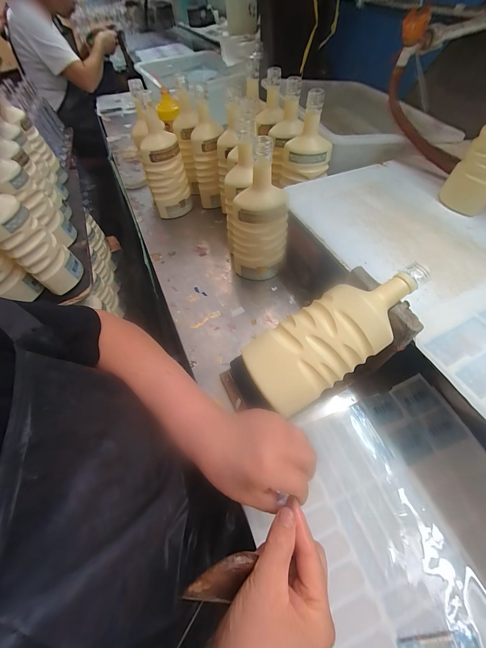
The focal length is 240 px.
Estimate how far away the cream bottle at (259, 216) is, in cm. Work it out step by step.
Endpoints: (259, 135), (259, 280)
Real span ≈ 27.1 cm
Span in the image = 280 − 135 = 145 px
Distance = focal length × real span / span in the image = 240 × 27.1 / 145 = 44.9 cm
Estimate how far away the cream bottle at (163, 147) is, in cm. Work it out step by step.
Endpoints: (144, 90), (176, 218)
Real span ≈ 32.4 cm
Span in the image = √((176 − 144)² + (218 − 90)²) = 132 px
Distance = focal length × real span / span in the image = 240 × 32.4 / 132 = 58.9 cm
